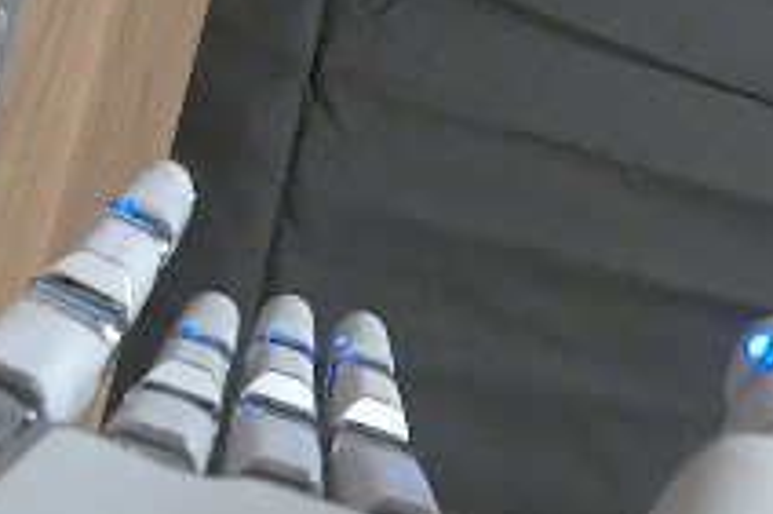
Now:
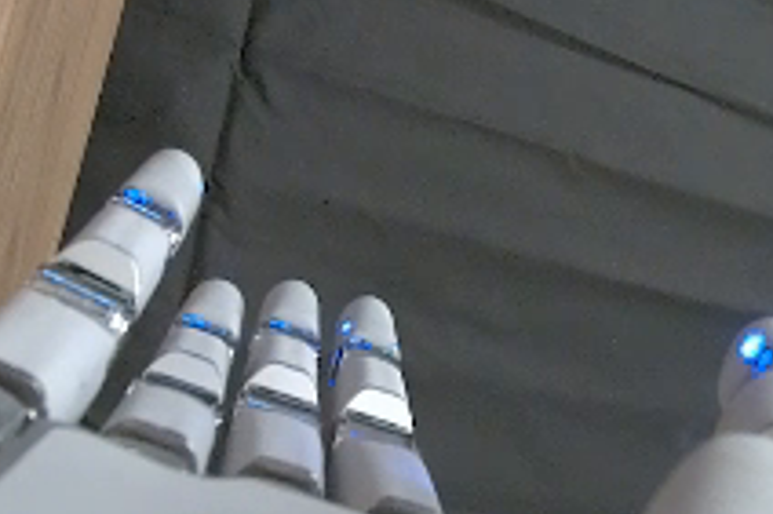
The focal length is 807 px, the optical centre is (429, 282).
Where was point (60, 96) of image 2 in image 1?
[146, 110]
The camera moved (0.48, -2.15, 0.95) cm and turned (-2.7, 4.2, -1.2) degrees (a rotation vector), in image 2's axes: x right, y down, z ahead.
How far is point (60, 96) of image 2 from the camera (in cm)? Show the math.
In image 1: (146, 110)
Lens distortion: small, but non-square pixels can throw off triangulation
Depth by eye ≈ 40.2 cm
